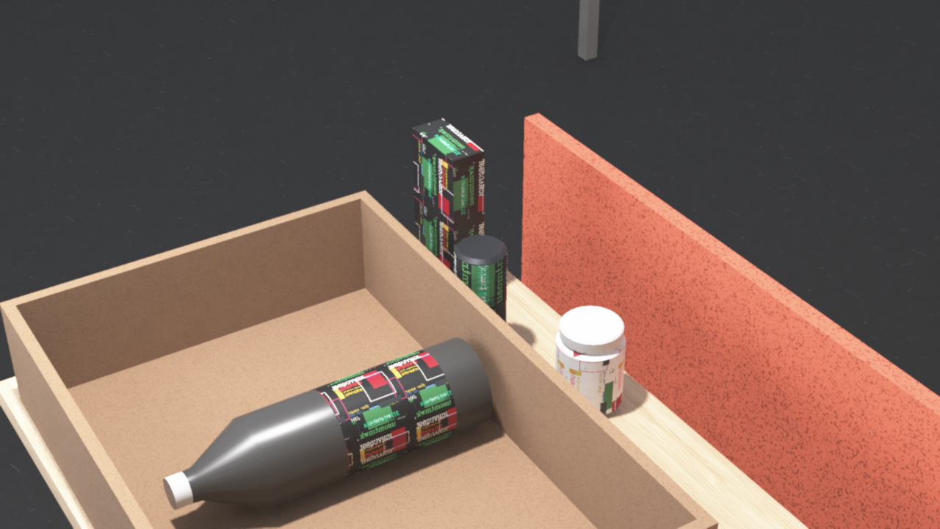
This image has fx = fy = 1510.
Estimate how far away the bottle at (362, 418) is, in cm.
139.6
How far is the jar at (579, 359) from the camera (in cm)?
146.6
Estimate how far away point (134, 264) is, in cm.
151.7
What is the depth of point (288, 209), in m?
3.074
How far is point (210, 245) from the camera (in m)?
1.546
